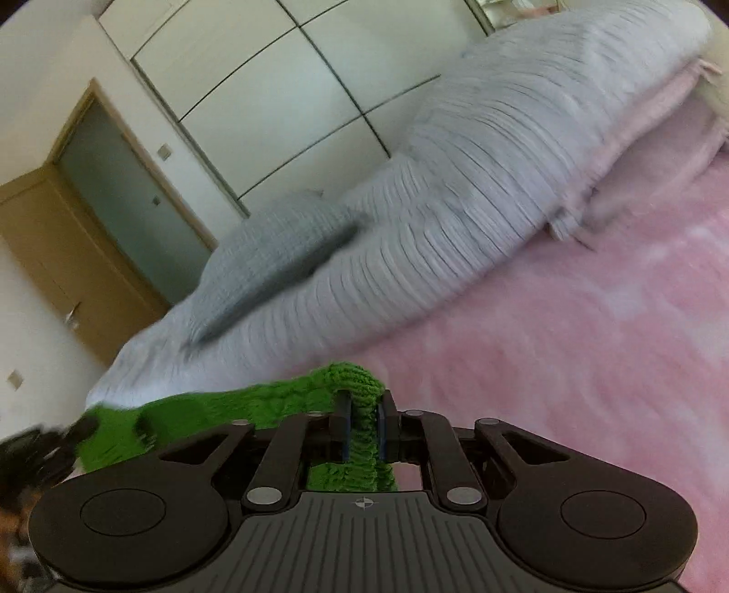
is the pink bed at 570,365 nearer to camera compared to the point at 317,132
Yes
distance from camera to the point at 213,183?
It's roughly 1552 mm from the lens.
camera to the point at 423,503 distance pls
Somewhere near 56 mm.
which is deeper the point at 243,202 or the point at 557,68
The point at 243,202, I'd say.
How far is the point at 441,392 from where the picture was taken?
The point at 441,392 sits about 359 mm away.
What's the camera depth reading for the point at 393,276?
It's about 419 mm away.
What distance is there between the point at 213,183 and the pink bed at 570,365?
Close to 1753 mm.
